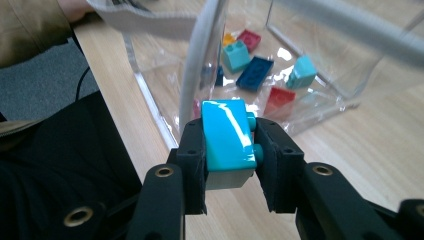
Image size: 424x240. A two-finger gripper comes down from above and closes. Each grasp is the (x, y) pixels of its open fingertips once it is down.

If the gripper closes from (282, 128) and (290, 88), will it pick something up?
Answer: No

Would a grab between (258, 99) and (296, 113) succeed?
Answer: Yes

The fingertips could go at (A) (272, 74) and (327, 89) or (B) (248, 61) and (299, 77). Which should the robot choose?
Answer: A

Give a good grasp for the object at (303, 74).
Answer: [[281, 74], [317, 88]]

